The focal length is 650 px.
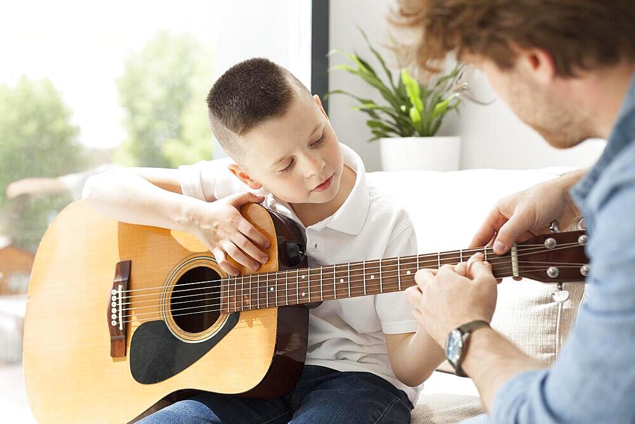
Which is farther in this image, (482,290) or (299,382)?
(299,382)

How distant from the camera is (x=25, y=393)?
235 cm

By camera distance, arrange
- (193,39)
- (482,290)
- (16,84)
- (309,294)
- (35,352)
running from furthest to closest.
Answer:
1. (193,39)
2. (16,84)
3. (35,352)
4. (309,294)
5. (482,290)

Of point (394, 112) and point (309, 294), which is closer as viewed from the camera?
point (309, 294)

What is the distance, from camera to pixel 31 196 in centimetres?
225

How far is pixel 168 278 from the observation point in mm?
1562

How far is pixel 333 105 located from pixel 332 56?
0.23 m

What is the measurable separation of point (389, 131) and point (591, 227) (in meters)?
2.13

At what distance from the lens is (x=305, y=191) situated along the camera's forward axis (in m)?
1.40

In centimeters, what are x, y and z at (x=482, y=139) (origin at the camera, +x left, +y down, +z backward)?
(-69, -30, -271)

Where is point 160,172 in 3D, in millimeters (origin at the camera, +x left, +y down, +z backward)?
(425, -107, -1764)

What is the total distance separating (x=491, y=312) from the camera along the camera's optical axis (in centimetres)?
93

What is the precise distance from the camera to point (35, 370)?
5.59 ft

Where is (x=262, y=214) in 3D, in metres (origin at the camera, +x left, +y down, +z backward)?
(0.12, 0.01, -1.46)

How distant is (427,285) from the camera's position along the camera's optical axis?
1.00 metres

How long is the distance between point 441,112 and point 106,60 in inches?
52.4

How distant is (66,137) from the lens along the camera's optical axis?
90.3 inches

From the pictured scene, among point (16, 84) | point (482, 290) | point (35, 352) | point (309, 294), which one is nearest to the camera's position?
point (482, 290)

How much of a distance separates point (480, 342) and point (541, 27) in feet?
1.32

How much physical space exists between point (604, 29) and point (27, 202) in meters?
2.04

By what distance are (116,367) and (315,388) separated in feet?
1.69

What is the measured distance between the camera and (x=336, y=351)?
1437 mm

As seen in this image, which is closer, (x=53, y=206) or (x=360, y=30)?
(x=53, y=206)
